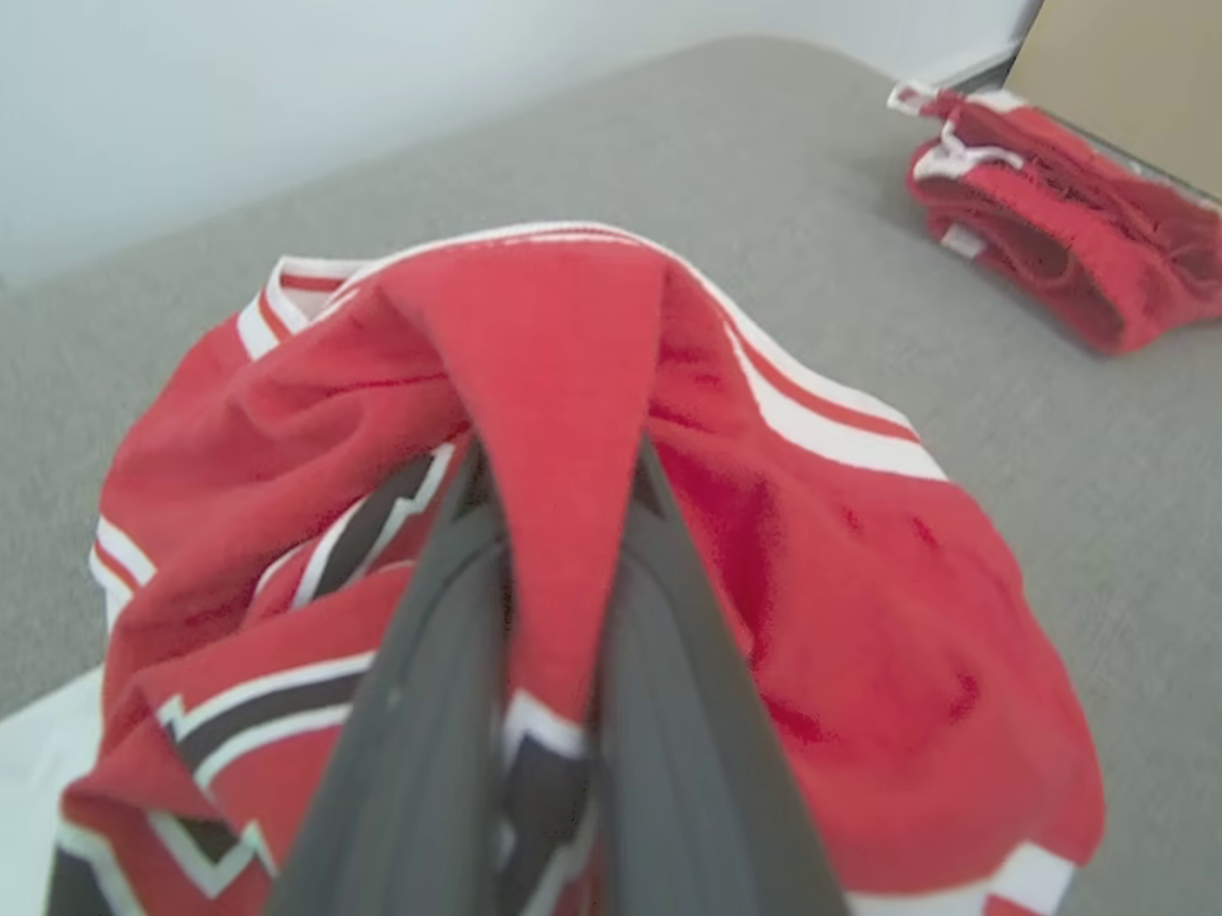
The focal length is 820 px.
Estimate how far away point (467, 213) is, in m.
0.38
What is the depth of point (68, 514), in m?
0.25
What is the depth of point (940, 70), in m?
1.05
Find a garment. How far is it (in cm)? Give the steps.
Pixel: (1140, 264)
Edges: (1026, 289), (1102, 157)
Apparent size = √((1102 − 1026)² + (289 − 157)²) = 152 px
Actual size ≈ 6.2 cm
Distance from the camera = focal length × actual size ÷ apparent size = 820 × 6.2 ÷ 152 = 33.4 cm
